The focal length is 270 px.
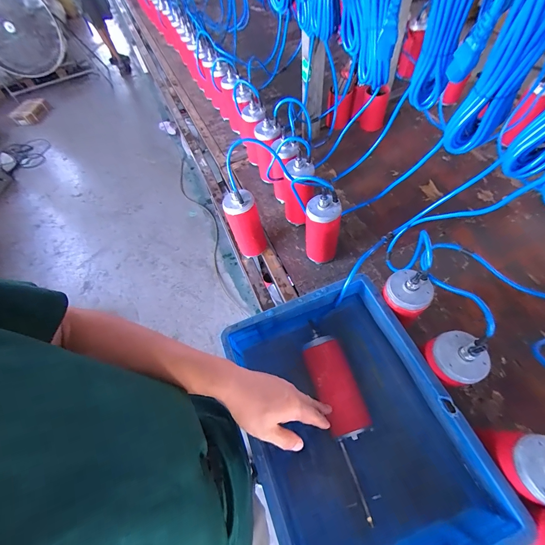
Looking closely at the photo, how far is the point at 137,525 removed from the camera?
21.3cm

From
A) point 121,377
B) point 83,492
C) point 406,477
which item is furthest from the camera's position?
point 406,477

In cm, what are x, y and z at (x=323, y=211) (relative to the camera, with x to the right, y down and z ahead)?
(10.8, -13.0, 58.1)

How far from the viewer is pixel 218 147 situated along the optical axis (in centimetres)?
102.8

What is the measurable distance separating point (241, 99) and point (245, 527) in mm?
977

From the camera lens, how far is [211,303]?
1.578 metres

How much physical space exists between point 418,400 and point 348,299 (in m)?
0.220

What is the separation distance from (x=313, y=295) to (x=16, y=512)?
42.6 cm

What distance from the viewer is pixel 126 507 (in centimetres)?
20.8

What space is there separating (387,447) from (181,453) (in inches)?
15.67

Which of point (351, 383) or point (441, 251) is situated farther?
point (441, 251)

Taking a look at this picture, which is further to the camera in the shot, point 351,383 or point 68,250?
point 68,250

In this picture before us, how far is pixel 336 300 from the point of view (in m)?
0.532

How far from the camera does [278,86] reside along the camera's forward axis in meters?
1.156

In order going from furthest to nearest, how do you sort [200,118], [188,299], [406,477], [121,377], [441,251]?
[188,299]
[200,118]
[441,251]
[406,477]
[121,377]

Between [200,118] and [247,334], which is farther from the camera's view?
[200,118]

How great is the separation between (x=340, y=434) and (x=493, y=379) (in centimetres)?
33.0

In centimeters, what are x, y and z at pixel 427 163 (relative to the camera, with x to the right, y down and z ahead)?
(46.1, -32.3, 81.2)

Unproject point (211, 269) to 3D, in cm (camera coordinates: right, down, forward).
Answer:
(-36.5, -2.0, 163.4)

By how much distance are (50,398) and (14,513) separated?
7.1cm

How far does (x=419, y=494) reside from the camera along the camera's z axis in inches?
17.62

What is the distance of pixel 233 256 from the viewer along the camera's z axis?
1.719 meters

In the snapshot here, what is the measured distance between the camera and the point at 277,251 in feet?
2.444
